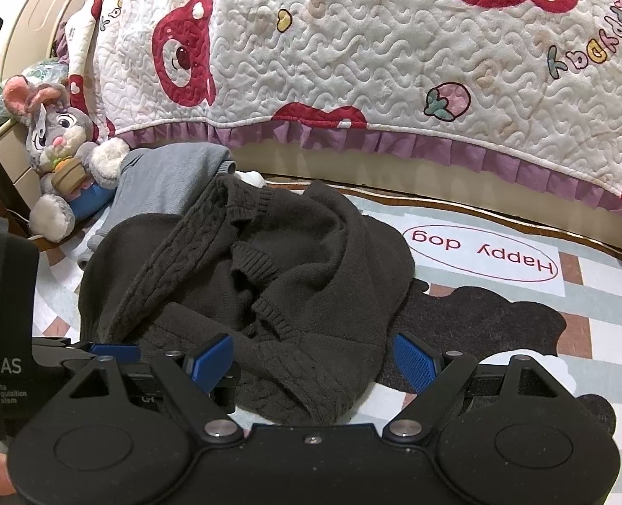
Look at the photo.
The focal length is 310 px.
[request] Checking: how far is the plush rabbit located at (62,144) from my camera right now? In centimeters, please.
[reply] 54.4 cm.
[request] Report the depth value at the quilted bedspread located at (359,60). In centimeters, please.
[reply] 40.8 cm.
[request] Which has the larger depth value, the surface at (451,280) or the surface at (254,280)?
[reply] The surface at (451,280).
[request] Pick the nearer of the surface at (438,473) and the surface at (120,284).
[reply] The surface at (438,473).
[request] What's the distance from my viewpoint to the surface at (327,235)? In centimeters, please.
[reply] 37.3 cm.
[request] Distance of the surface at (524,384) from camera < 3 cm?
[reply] No.
